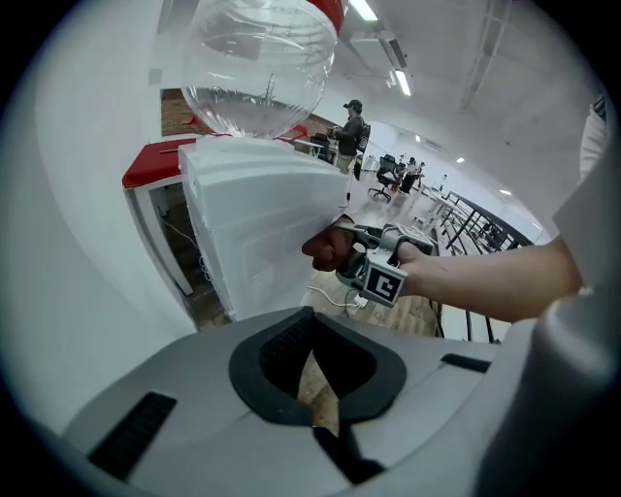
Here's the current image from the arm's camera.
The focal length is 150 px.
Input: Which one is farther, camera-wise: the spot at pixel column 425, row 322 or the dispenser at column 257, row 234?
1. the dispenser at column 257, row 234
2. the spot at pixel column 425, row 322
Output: 2. the spot at pixel column 425, row 322
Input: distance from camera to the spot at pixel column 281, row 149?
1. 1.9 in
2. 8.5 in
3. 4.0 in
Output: 2. 8.5 in
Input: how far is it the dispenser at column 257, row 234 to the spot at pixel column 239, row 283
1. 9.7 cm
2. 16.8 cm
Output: 1. 9.7 cm
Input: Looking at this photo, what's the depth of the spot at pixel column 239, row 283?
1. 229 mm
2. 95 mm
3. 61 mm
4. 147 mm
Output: 1. 229 mm
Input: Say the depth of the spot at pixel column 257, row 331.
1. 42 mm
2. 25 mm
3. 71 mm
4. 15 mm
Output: 3. 71 mm
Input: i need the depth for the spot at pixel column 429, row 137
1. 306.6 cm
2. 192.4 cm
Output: 1. 306.6 cm
